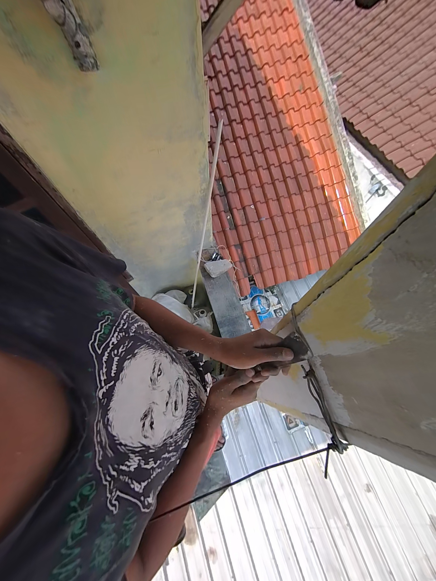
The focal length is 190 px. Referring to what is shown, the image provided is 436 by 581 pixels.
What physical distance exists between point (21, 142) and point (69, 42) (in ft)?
1.333

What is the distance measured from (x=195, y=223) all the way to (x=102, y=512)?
144.5 cm

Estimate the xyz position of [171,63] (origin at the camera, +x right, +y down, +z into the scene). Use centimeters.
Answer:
(-18.6, -90.6, 77.3)

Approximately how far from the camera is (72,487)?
0.497ft

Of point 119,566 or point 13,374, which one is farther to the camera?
point 119,566

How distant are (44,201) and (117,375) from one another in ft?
3.579

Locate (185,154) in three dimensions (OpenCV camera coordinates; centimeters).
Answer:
(-17.3, -72.0, 102.9)

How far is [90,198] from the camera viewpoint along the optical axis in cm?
103.7

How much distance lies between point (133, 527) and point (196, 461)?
0.171 meters

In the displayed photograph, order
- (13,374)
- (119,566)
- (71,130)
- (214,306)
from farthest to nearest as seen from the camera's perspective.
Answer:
(214,306) > (71,130) > (119,566) > (13,374)

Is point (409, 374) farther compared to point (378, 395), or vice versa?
point (378, 395)

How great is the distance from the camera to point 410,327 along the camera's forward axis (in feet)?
0.474

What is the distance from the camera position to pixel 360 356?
202 millimetres

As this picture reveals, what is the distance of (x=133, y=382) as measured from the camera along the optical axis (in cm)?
22.5

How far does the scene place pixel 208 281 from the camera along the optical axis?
5.402 feet

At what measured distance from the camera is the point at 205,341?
1.172ft

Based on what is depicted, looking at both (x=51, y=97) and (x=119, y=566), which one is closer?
(x=119, y=566)

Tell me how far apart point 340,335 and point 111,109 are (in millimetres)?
1135

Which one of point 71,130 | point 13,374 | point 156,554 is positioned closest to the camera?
point 13,374

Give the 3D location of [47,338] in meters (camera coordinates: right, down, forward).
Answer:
(-0.144, 0.040, 0.164)

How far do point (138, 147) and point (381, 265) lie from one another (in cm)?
115.7

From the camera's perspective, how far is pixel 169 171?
1.072 meters

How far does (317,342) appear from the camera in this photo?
0.890ft
